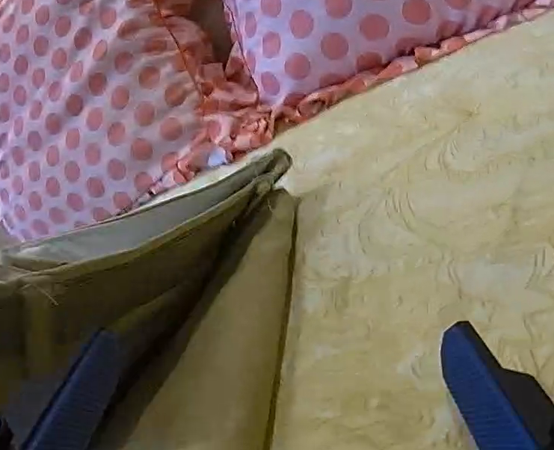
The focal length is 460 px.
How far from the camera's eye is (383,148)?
0.951 feet

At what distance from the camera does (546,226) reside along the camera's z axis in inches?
5.80

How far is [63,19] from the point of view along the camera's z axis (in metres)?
0.512

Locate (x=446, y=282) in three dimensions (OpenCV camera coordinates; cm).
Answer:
(6.1, 2.1, 15.7)

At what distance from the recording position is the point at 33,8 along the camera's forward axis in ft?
1.690

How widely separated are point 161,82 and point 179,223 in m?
0.362

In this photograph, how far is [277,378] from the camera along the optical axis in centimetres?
16.9

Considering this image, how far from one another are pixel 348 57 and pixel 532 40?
18.4 centimetres

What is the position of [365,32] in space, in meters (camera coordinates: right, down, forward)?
(0.083, -0.182, 0.402)

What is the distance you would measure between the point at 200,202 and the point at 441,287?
0.125 m

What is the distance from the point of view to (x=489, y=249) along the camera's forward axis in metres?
0.156

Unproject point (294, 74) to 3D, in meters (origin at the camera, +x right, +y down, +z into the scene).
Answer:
(0.017, -0.153, 0.449)

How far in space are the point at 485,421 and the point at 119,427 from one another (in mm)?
132

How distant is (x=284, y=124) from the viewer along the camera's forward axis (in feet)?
1.518

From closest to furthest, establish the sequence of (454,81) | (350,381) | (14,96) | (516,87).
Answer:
(350,381) < (516,87) < (454,81) < (14,96)

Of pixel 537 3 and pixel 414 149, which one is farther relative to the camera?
pixel 537 3

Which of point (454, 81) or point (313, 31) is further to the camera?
point (313, 31)

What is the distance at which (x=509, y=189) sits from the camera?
6.89 inches

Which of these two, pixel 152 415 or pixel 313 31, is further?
pixel 313 31

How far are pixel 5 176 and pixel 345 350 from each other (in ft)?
2.059

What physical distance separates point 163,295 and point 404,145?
173mm

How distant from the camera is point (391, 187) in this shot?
0.792ft

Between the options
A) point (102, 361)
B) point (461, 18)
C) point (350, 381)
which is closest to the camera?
point (102, 361)
